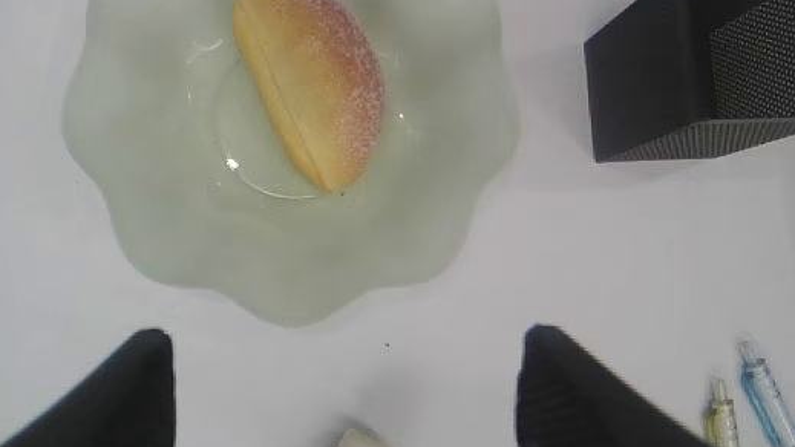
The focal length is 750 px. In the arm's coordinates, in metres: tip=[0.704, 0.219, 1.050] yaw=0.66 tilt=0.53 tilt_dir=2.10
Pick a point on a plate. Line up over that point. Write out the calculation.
Plate: pixel (169, 130)
Going straight down, the gripper lands at: (298, 327)
Gap right in the picture ≈ -0.070 m
Gap up in the picture ≈ 0.101 m
Picture right, in the arm's axes = (cos(yaw), sin(yaw)) = (cos(0.66), sin(0.66)) = (0.790, 0.613)
Picture up, in the arm's axes = (-sin(yaw), cos(yaw)) = (-0.613, 0.790)
Move = gap right · picture right + gap up · picture up = -0.070 · (0.790, 0.613) + 0.101 · (-0.613, 0.790) = (-0.117, 0.037) m
Goal = tip + move = (0.704, 0.219) + (-0.117, 0.037) = (0.587, 0.256) m
Distance to move = √((-0.117)² + 0.037²) = 0.123 m
Lined up before moving (within 0.02 m)? 0.123 ≥ 0.02, so no
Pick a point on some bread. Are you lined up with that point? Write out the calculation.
Bread: pixel (311, 61)
Going straight down, the gripper lands at: (298, 327)
Gap right in the picture ≈ 0.003 m
Gap up in the picture ≈ 0.124 m
Picture right, in the arm's axes = (cos(yaw), sin(yaw)) = (cos(0.66), sin(0.66)) = (0.790, 0.613)
Picture up, in the arm's axes = (-sin(yaw), cos(yaw)) = (-0.613, 0.790)
Move = gap right · picture right + gap up · picture up = 0.003 · (0.790, 0.613) + 0.124 · (-0.613, 0.790) = (-0.074, 0.100) m
Goal = tip + move = (0.704, 0.219) + (-0.074, 0.100) = (0.630, 0.319) m
Distance to move = √((-0.074)² + 0.100²) = 0.124 m
Lined up (within 0.02 m)? 0.124 ≥ 0.02, so no
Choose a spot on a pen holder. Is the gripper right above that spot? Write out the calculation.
Pen holder: pixel (751, 86)
Going straight down, the gripper lands at: (298, 327)
Gap right in the picture ≈ 0.232 m
Gap up in the picture ≈ 0.124 m
Picture right, in the arm's axes = (cos(yaw), sin(yaw)) = (cos(0.66), sin(0.66)) = (0.790, 0.613)
Picture up, in the arm's axes = (-sin(yaw), cos(yaw)) = (-0.613, 0.790)
Move = gap right · picture right + gap up · picture up = 0.232 · (0.790, 0.613) + 0.124 · (-0.613, 0.790) = (0.107, 0.240) m
Goal = tip + move = (0.704, 0.219) + (0.107, 0.240) = (0.811, 0.459) m
Distance to move = √(0.107² + 0.240²) = 0.263 m
Lined up (within 0.02 m)? 0.263 ≥ 0.02, so no
